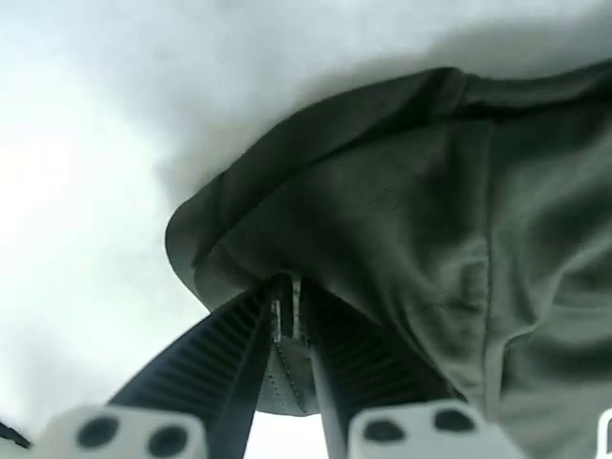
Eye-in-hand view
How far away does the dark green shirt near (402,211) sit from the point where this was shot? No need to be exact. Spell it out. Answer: thirteen centimetres
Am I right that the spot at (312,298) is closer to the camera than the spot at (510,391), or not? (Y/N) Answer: Y
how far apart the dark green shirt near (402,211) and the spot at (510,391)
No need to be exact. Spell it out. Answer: eight centimetres
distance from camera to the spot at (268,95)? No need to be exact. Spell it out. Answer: thirteen centimetres
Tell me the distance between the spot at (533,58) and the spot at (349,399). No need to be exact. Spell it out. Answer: ten centimetres
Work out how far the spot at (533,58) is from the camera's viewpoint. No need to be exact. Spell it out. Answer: twelve centimetres
